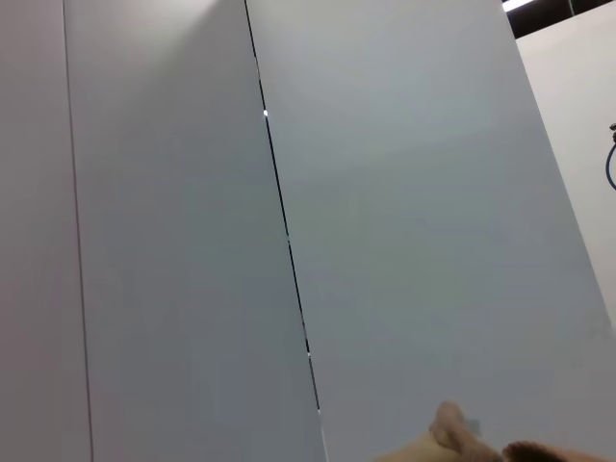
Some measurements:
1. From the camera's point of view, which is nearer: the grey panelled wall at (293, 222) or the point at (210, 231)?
The point at (210, 231)
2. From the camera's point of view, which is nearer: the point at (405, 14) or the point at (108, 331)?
The point at (108, 331)
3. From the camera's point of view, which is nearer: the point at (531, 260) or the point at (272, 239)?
The point at (531, 260)
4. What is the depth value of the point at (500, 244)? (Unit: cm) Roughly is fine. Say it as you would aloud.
Eighty-two centimetres
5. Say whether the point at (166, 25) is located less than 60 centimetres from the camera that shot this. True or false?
False
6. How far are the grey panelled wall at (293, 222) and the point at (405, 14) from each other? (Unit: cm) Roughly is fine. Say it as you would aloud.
Thirty-seven centimetres
